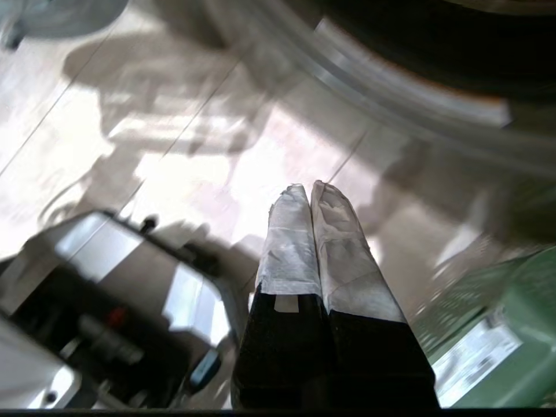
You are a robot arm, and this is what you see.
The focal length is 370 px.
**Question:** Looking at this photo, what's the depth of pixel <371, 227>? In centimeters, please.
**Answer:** Roughly 74.3 cm.

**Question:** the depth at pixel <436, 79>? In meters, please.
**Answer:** That's 0.397 m.

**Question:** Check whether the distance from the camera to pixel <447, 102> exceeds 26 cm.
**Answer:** yes

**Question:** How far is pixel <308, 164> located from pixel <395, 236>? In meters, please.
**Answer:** approx 0.226 m

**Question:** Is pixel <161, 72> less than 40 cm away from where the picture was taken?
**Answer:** no

